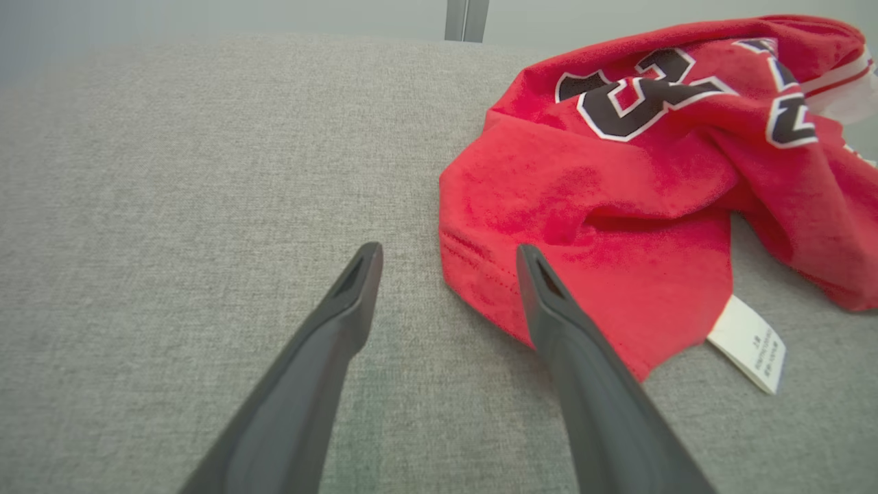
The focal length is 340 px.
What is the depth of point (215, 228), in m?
0.146
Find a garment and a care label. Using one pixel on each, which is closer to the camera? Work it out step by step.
Garment: pixel (654, 132), depth ≈ 16.9 cm
Care label: pixel (745, 338), depth ≈ 13.2 cm
Comparison: 13.2 < 16.9
Answer: care label
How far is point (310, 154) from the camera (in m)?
0.183
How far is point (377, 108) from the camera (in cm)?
21.8
